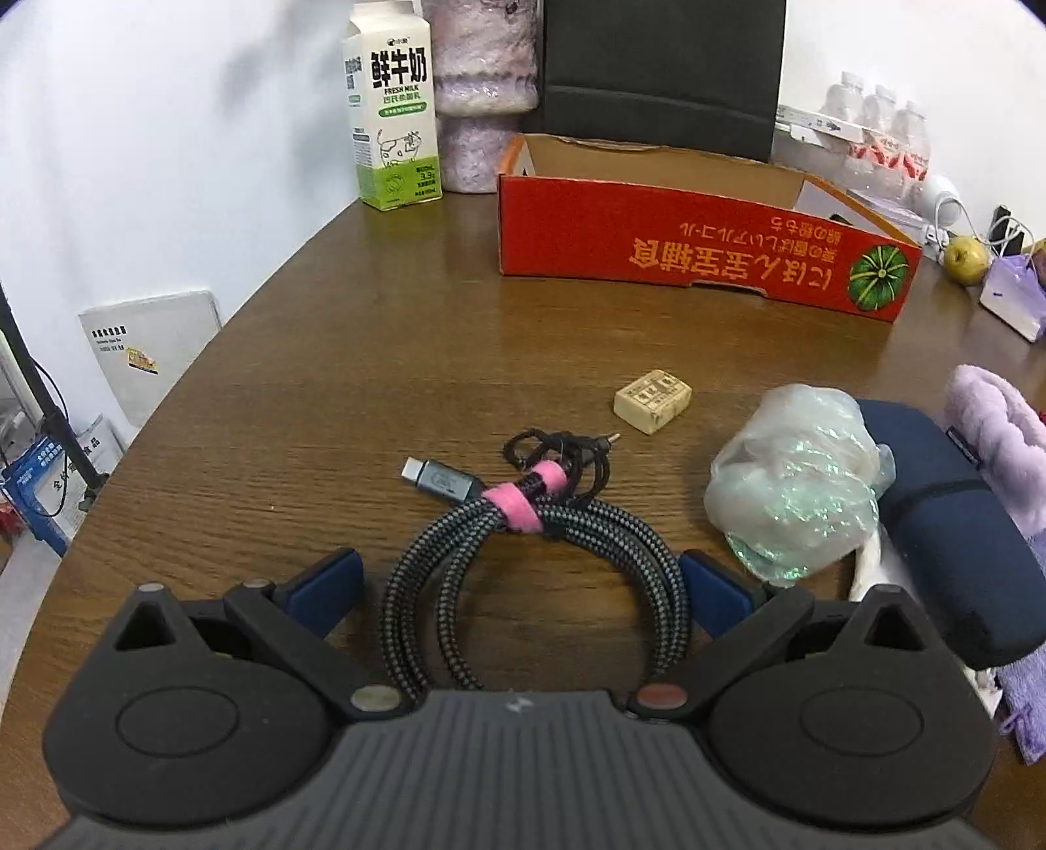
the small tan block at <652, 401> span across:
0.024 m
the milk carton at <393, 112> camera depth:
0.389 m
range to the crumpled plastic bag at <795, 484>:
0.130 m
